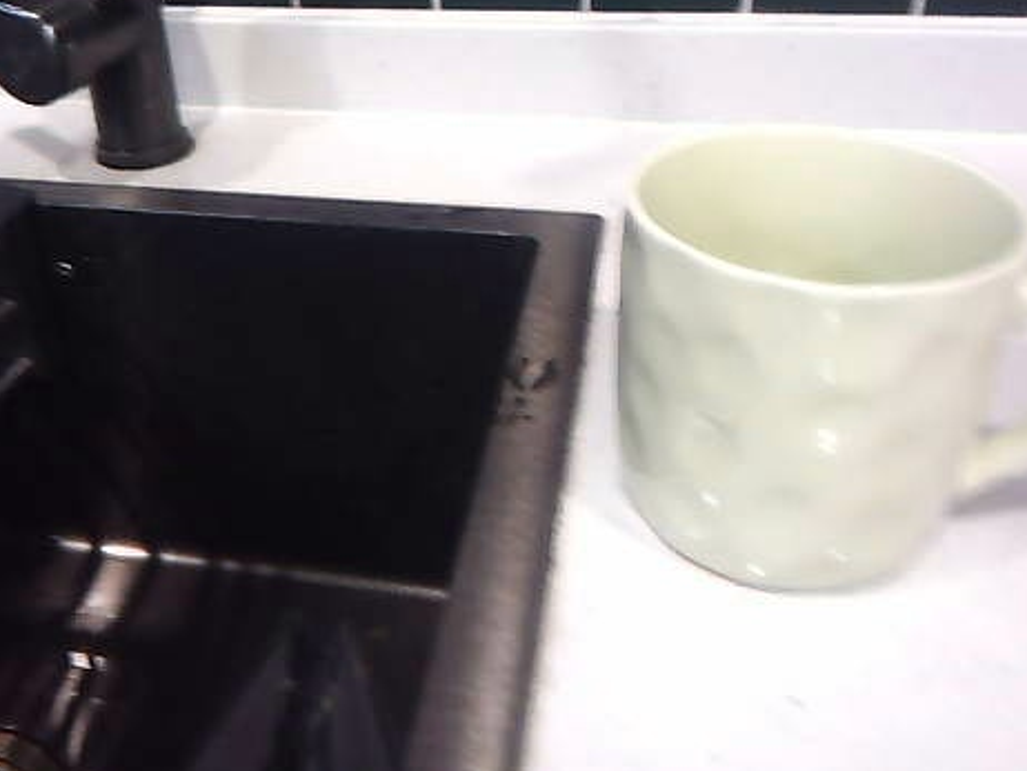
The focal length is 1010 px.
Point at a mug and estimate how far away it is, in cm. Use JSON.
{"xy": [810, 361], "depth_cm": 21.4}
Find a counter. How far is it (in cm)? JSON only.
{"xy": [765, 694], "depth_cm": 23.0}
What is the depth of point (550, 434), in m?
0.309
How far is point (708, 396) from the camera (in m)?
0.233
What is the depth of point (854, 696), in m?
0.228
